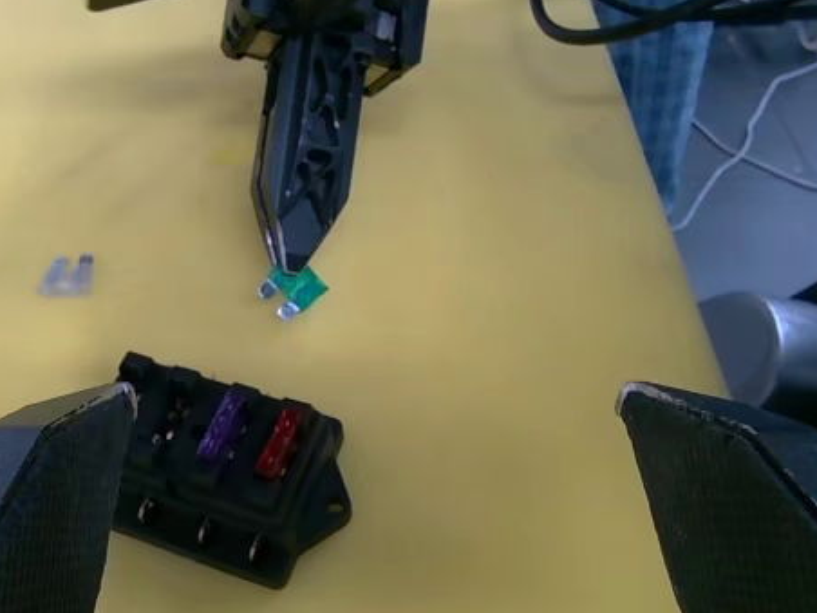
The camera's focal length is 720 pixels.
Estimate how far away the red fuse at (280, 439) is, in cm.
19.2
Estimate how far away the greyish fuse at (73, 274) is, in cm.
27.6
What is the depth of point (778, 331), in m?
0.408
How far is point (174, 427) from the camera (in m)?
0.196
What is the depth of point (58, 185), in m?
0.293
